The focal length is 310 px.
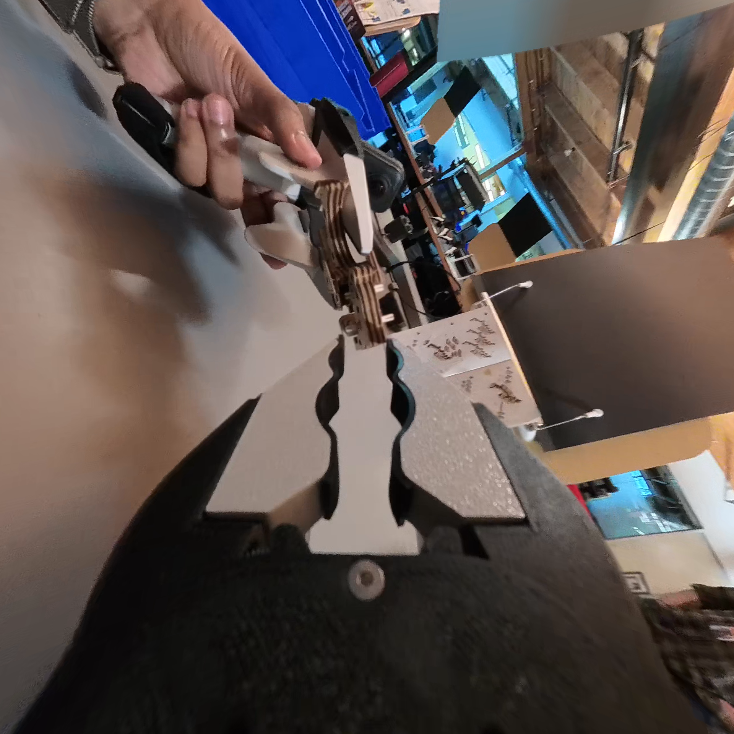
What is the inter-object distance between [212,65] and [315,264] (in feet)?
0.391

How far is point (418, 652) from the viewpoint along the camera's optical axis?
4.2 cm

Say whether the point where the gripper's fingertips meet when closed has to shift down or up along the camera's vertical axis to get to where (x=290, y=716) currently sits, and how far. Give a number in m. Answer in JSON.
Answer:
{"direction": "down", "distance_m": 0.057}

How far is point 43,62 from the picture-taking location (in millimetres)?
176

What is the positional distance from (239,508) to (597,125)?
6.818 m

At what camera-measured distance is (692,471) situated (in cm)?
437.5

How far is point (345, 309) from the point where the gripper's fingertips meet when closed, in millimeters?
247

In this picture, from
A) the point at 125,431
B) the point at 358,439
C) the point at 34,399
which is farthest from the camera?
the point at 358,439

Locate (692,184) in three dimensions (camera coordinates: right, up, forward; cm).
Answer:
(319.7, 179.3, 302.5)

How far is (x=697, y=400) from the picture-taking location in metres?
0.403

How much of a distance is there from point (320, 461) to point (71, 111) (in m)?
0.258

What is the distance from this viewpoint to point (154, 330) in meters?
0.172

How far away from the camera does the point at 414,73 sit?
136.5 centimetres

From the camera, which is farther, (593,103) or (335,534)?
(593,103)

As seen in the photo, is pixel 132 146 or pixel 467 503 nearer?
pixel 467 503

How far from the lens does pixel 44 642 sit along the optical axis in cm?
10.1

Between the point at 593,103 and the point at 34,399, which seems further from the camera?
the point at 593,103

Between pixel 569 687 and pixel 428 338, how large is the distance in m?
0.430

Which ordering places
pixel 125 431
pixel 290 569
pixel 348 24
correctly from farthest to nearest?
pixel 348 24 → pixel 125 431 → pixel 290 569

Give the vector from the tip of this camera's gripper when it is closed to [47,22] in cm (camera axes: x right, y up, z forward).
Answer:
(-19.5, 19.6, 3.5)

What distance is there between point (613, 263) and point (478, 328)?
0.865ft

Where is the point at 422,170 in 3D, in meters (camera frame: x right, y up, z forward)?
(0.436, 1.543, 2.415)

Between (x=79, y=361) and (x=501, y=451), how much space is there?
17.4 cm

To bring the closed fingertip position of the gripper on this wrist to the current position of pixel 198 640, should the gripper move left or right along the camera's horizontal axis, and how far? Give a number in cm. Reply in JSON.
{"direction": "left", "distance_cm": 2.4}

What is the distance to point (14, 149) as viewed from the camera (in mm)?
147

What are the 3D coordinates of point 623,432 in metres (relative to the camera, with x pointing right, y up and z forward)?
(0.325, -0.084, 0.391)

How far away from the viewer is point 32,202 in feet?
0.476
